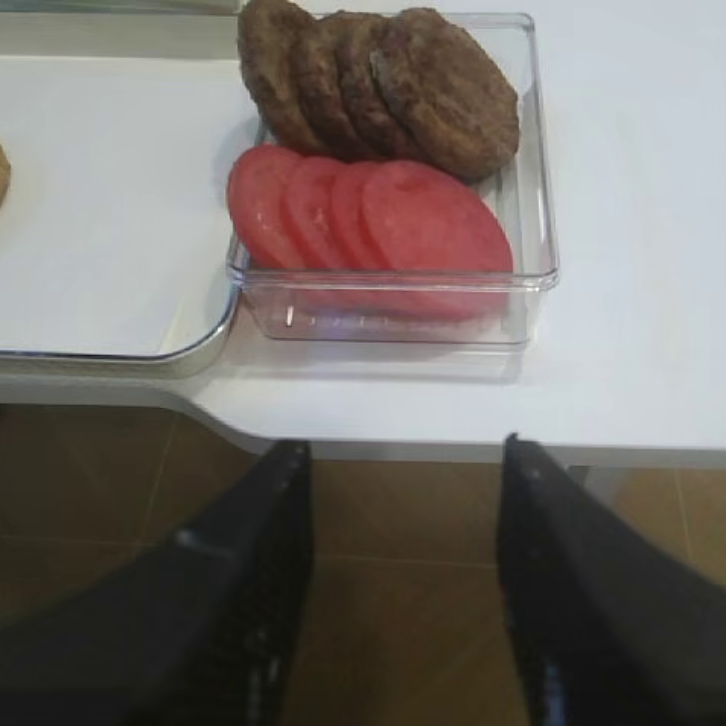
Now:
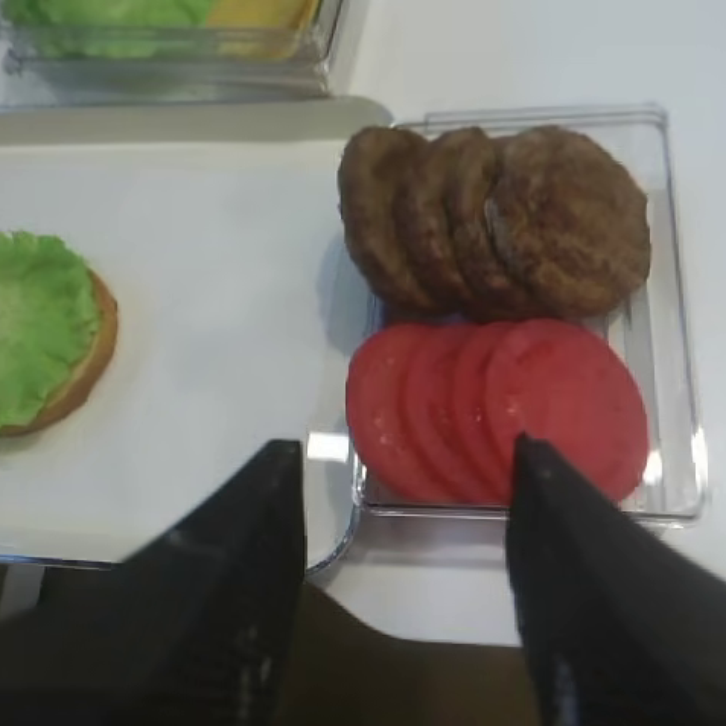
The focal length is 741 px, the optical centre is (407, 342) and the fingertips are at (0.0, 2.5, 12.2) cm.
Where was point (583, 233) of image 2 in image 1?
[459, 100]
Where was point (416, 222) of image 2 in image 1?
[308, 61]
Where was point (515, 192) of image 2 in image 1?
[398, 41]
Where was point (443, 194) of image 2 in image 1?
[334, 47]
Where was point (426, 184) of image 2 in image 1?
[320, 37]
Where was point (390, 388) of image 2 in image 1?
[272, 189]
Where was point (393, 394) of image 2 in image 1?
[274, 194]
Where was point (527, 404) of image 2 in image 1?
[403, 220]
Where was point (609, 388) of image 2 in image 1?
[480, 227]
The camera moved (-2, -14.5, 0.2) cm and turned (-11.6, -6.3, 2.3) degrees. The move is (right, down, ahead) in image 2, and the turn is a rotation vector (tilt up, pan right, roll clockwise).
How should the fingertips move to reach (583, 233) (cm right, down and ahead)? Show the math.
Match in image 1: (459, 100)
Lens distortion: small
With the camera's turn undone = (459, 100) rotated by (11.6, 6.3, -2.3) degrees = (537, -89)
Disparity in y = -89 - 233 = -322 px
Pixels from centre = -89 - 342 = -431 px
Depth = (focal length * move down - pixels from centre * move ahead) / disparity = (741 * (-14.5) - (-431) * 0.2) / (-322) = (-10744.5 - (-86.2)) / (-322) = -10658.3 / (-322) = 33.1 cm
Right of the camera = (x - centre x) * depth / focal length = (583 - 407) * 33.1 / 741 = 7.9 cm
Down from the camera = (y - centre y) * depth / focal length = (233 - 342) * 33.1 / 741 = -4.9 cm
From the fingertips = (right, down, depth) - fingertips = (7.9, -4.9, 33.1) - (0.0, 2.5, 12.2) = (7.9, -7.4, 20.9) cm
If I closed now, would that point be between the fingertips? no
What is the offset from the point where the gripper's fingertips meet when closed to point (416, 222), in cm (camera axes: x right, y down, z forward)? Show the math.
Match in image 1: (308, 61)
Lens distortion: small
With the camera's turn undone = (308, 61) rotated by (11.6, 6.3, -2.3) degrees = (369, -121)
Disparity in y = -121 - 222 = -343 px
Pixels from centre = -121 - 342 = -463 px
Depth = (focal length * move down - pixels from centre * move ahead) / disparity = (741 * (-14.5) - (-463) * 0.2) / (-343) = (-10744.5 - (-92.6)) / (-343) = -10651.9 / (-343) = 31.1 cm
Right of the camera = (x - centre x) * depth / focal length = (416 - 407) * 31.1 / 741 = 0.4 cm
Down from the camera = (y - centre y) * depth / focal length = (222 - 342) * 31.1 / 741 = -5.0 cm
From the fingertips = (right, down, depth) - fingertips = (0.4, -5.0, 31.1) - (0.0, 2.5, 12.2) = (0.4, -7.5, 18.9) cm
If I closed now, would that point be between the fingertips? no
